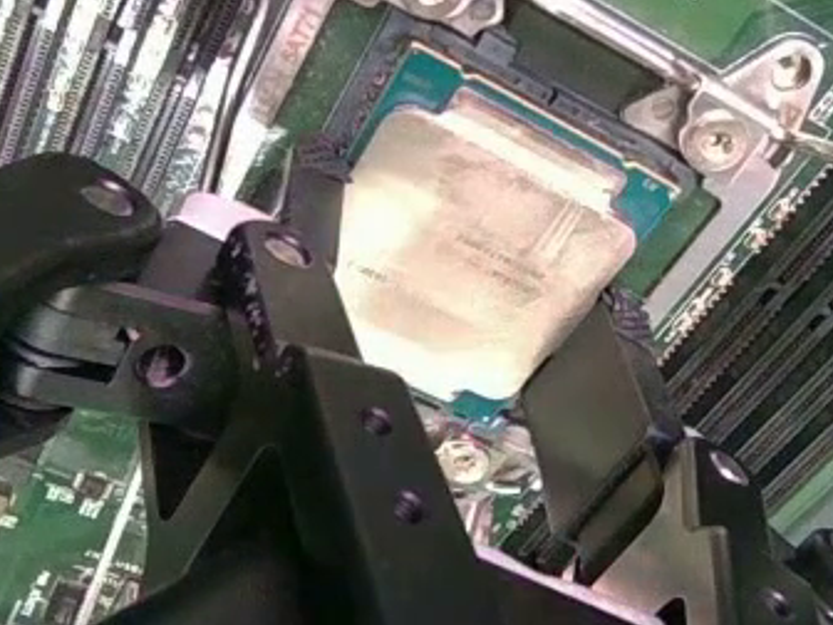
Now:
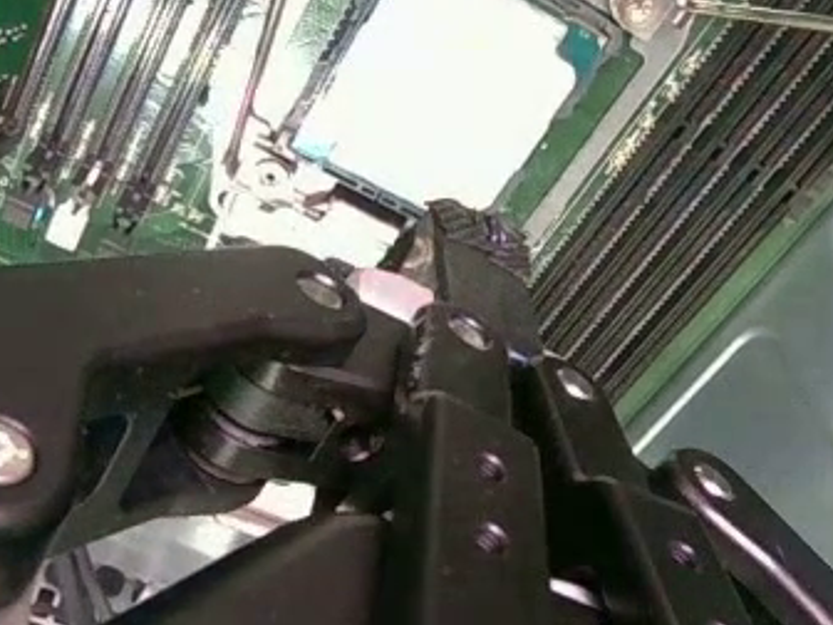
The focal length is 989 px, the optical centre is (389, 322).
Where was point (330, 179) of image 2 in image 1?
hidden
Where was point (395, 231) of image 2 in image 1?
hidden
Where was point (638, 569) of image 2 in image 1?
on the gripper
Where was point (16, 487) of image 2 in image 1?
on the gripper
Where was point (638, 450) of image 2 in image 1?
out of view
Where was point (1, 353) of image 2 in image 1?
on the gripper
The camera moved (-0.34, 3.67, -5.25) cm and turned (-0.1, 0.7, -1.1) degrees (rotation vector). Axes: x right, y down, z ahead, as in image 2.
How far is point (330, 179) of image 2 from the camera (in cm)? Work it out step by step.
In image 1: hidden, so can't triangulate
Estimated depth ~ 21.4 cm
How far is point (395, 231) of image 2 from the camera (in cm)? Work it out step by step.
In image 1: hidden, so can't triangulate
Estimated depth ~ 22.1 cm
